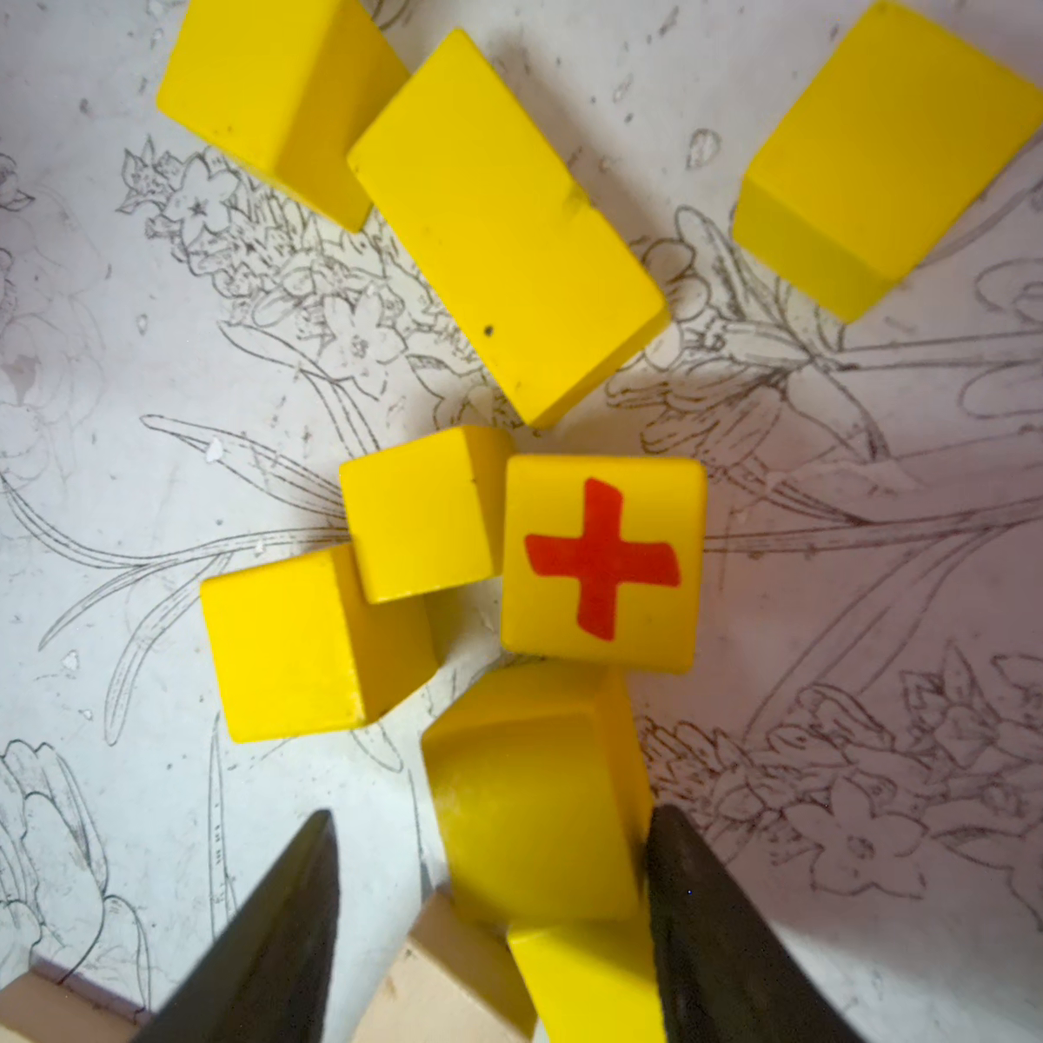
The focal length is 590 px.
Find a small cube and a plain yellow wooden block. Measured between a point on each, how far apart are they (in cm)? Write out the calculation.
Small cube: pixel (914, 117), depth ≈ 7.4 cm
Plain yellow wooden block: pixel (554, 302), depth ≈ 10.0 cm
Gap across the image ≈ 4.5 cm
Depth gap = 10.0 - 7.4 = 2.6 cm
Distance = sqrt(gap across the image^2 + depth gap^2) = sqrt(4.5^2 + 2.6^2) = 5.2 cm
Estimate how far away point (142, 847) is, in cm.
16.0
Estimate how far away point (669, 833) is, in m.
0.09
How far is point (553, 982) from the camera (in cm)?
10.8
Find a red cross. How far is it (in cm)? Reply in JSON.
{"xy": [601, 559], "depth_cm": 8.6}
